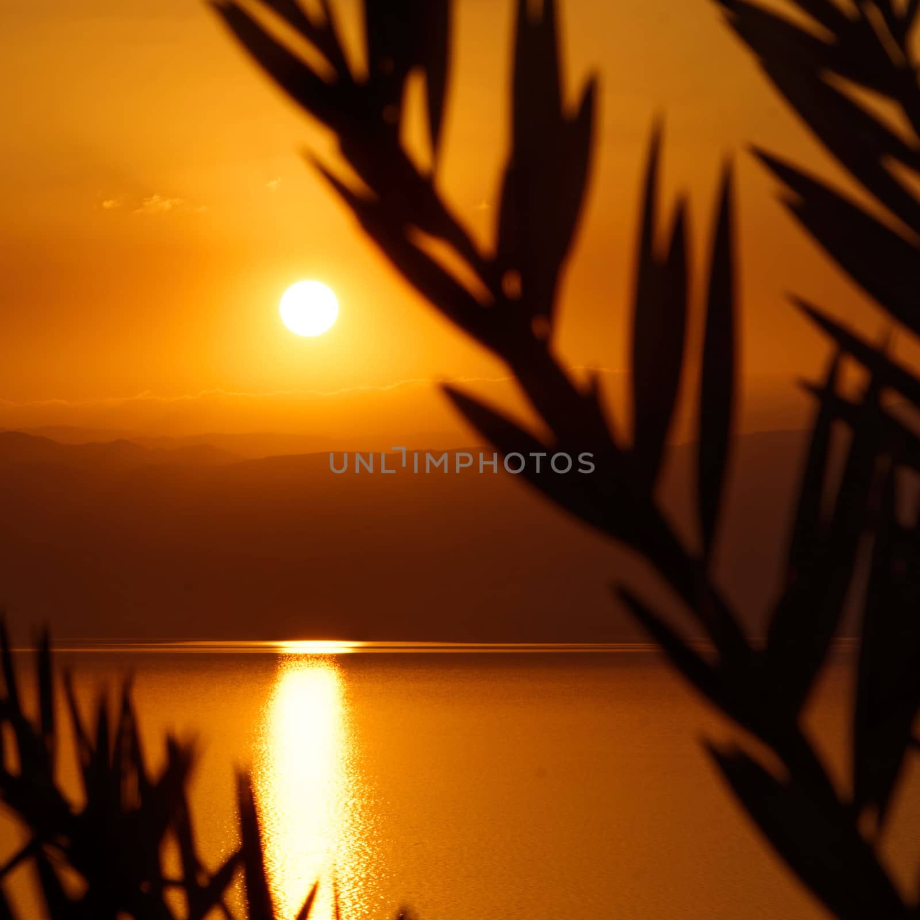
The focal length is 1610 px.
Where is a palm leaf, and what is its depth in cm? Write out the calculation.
Location: (717, 370)
Edge pixels: (708, 555), (728, 171)
Apparent size = sqrt((728 - 708)^2 + (555 - 171)^2) = 385 px
Physical size ≈ 11.0 cm
Distance = focal length * physical size / apparent size = 1610 * 11.0 / 385 = 46.0 cm
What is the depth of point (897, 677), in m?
0.529
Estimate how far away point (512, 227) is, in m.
0.452
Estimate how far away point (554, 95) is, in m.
0.435
